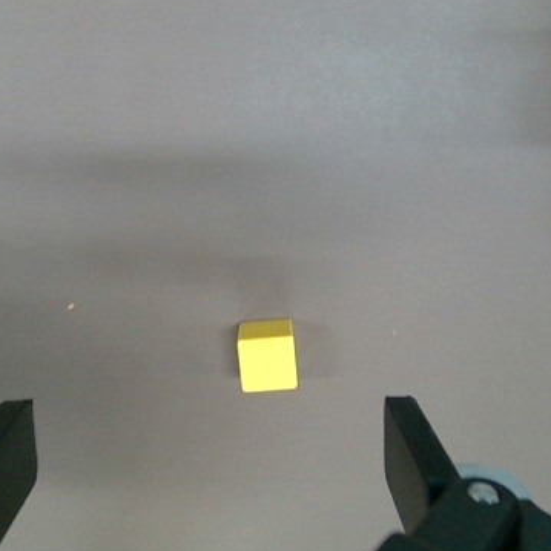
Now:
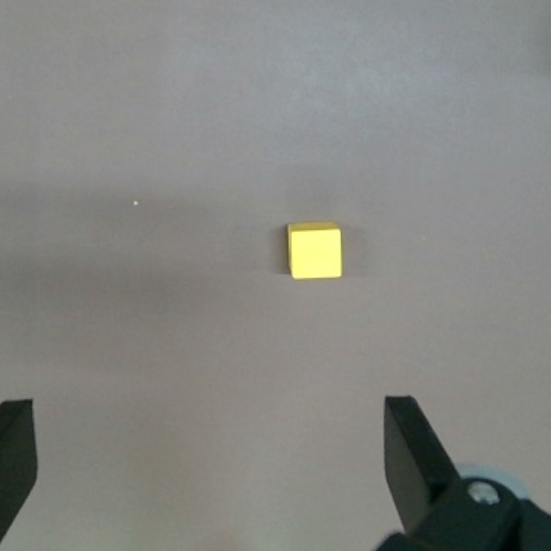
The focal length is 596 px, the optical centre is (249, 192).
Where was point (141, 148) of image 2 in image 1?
[72, 245]
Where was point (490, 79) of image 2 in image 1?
[461, 152]
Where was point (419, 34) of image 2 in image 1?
[377, 106]
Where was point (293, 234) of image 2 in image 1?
[241, 342]
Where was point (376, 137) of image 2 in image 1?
[334, 223]
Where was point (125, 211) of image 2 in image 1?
[58, 314]
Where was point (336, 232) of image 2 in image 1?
[289, 339]
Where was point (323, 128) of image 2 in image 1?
[272, 215]
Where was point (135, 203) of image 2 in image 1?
[69, 305]
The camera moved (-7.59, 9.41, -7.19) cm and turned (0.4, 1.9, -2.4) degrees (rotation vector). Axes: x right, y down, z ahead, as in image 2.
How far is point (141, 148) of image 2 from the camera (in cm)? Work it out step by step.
In image 1: (72, 245)
Lens distortion: small
With the camera's turn undone = (72, 245) rotated by (-0.4, -1.9, 2.4) degrees = (48, 242)
Disparity in y = 242 - 148 = 94 px
Pixels from centre = 242 - 192 = 50 px
Depth = (focal length · move down - pixels from centre · move ahead) / disparity = (596 · 9.41 - 50 · (-7.19)) / 94 = (5608.36 - (-359.5)) / 94 = 5967.86 / 94 = 63.5 cm
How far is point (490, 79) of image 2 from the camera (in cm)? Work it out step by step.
In image 1: (461, 152)
Lens distortion: small
With the camera's turn undone = (461, 152) rotated by (-0.4, -1.9, 2.4) degrees = (440, 165)
Disparity in y = 165 - 79 = 86 px
Pixels from centre = 165 - 192 = -27 px
Depth = (focal length · move down - pixels from centre · move ahead) / disparity = (596 · 9.41 - (-27) · (-7.19)) / 86 = (5608.36 - 194.13) / 86 = 5414.23 / 86 = 63.0 cm
